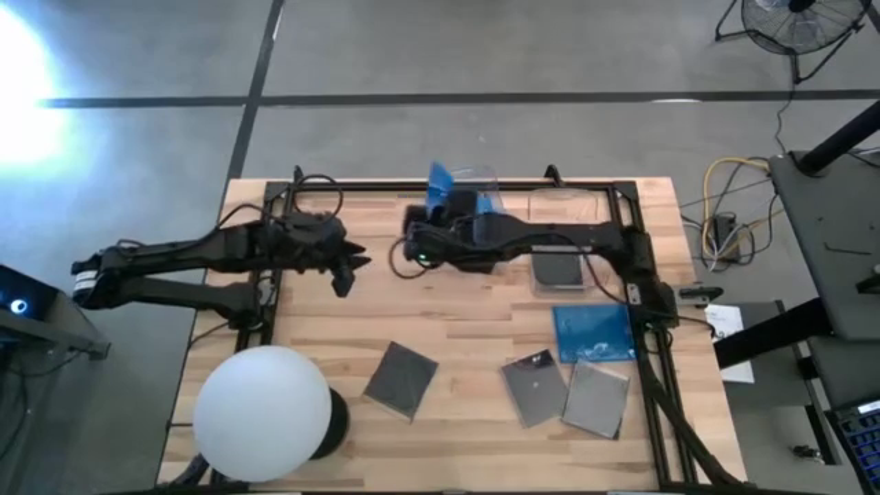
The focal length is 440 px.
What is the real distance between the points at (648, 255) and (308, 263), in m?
0.578
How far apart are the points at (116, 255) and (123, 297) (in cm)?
9.7
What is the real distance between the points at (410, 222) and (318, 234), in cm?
16.8
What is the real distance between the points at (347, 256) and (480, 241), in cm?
28.4
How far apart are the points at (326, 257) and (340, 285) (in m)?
0.065
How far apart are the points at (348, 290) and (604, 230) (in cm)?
44.7
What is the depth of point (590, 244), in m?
0.661
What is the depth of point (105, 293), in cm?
70.1
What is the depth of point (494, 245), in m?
0.658
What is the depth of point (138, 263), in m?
0.686
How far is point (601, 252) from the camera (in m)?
0.665
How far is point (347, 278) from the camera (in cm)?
77.3
